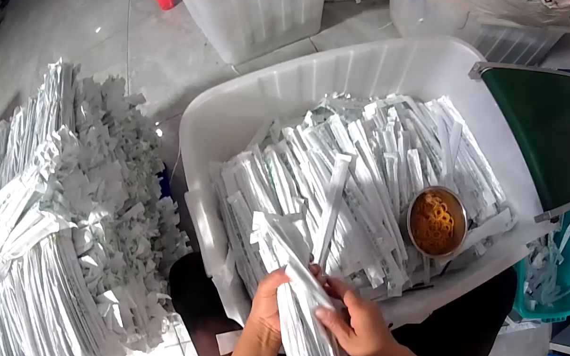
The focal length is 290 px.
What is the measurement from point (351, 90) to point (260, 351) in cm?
60.5

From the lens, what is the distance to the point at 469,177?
0.61m

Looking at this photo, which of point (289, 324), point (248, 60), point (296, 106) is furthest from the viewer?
point (248, 60)

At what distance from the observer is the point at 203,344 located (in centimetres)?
39.0

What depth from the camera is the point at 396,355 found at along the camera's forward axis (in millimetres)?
260

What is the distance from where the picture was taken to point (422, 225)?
519 mm

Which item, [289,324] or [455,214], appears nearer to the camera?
[289,324]

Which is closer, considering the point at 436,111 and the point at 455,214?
the point at 455,214

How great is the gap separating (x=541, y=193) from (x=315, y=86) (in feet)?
1.74

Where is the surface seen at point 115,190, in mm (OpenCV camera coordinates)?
(-276, 8, 419)

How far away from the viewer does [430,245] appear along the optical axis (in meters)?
0.51

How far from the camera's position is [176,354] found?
0.77 metres

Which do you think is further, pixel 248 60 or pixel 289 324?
pixel 248 60

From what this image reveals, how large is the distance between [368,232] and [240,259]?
0.24m

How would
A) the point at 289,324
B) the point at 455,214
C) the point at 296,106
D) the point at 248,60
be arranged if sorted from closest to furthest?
the point at 289,324, the point at 455,214, the point at 296,106, the point at 248,60

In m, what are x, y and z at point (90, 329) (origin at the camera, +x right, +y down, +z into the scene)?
(-0.263, 0.185, 0.282)

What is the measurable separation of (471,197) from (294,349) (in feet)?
1.79

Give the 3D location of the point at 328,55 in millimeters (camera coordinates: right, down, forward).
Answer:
(86, -256, 558)

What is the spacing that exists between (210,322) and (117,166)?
30.7cm

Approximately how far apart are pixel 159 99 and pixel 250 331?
1.02 m

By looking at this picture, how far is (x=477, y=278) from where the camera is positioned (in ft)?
1.34

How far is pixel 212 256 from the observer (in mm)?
441

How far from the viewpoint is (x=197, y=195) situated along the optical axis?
18.86 inches
